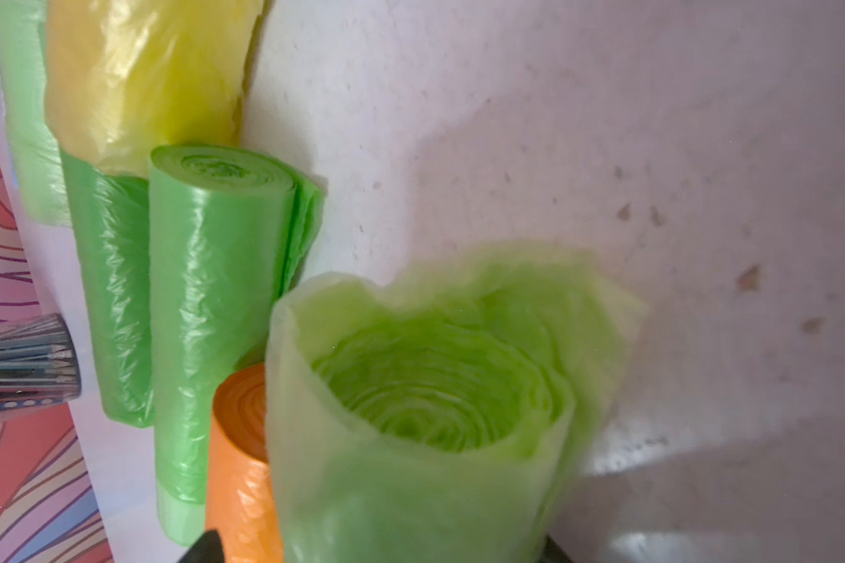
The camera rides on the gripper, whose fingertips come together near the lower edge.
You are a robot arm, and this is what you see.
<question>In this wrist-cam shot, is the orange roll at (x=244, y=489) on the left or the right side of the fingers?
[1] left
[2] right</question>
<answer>1</answer>
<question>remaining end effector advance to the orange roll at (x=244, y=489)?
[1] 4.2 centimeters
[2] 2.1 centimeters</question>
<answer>2</answer>
